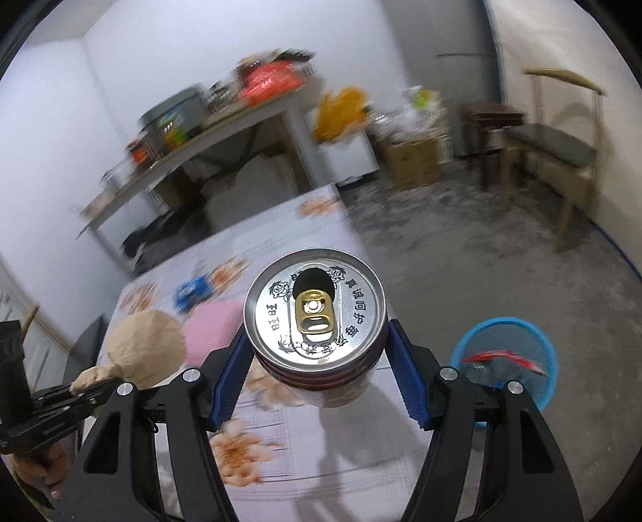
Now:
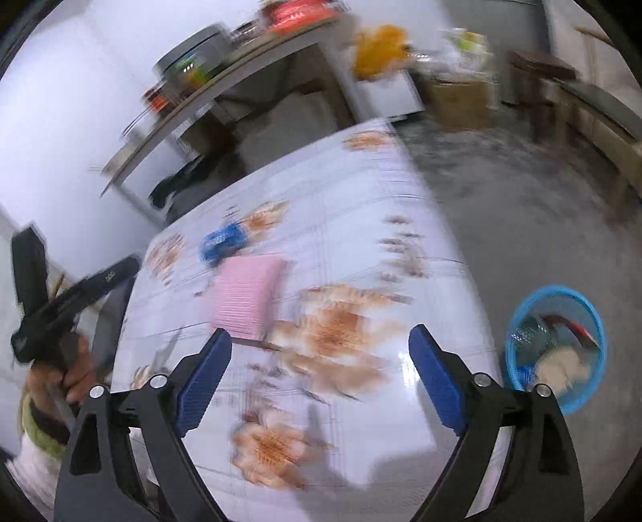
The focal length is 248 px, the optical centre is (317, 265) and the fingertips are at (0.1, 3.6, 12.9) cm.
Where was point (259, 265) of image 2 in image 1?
[222, 311]
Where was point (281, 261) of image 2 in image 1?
[240, 308]
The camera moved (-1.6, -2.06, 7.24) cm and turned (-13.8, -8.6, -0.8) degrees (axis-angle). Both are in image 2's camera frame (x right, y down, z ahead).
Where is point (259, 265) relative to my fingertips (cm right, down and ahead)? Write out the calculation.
In image 1: (222, 311)
Lens distortion: too large to triangulate
Depth: about 28.2 cm
Right of the camera: about -6.8 cm
Down from the camera: about 0.1 cm
From the fingertips = (right, down, depth) - fingertips = (-6.8, 0.1, 28.2) - (0.1, 3.6, 12.9) = (-6.9, -3.5, 15.3) cm
Would closing now pinch that exact spot? no
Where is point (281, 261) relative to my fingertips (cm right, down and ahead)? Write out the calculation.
In image 1: (240, 308)
Lens distortion: too large to triangulate
Depth: about 29.1 cm
Right of the camera = (x - centre x) * depth / focal length = (281 - 317) * 29.1 / 248 = -4.2 cm
Down from the camera = (y - centre y) * depth / focal length = (261 - 265) * 29.1 / 248 = -0.5 cm
From the fingertips = (right, down, depth) - fingertips = (-4.2, -0.5, 29.1) - (0.1, 3.6, 12.9) = (-4.3, -4.1, 16.2) cm
Would closing now pinch that exact spot? no
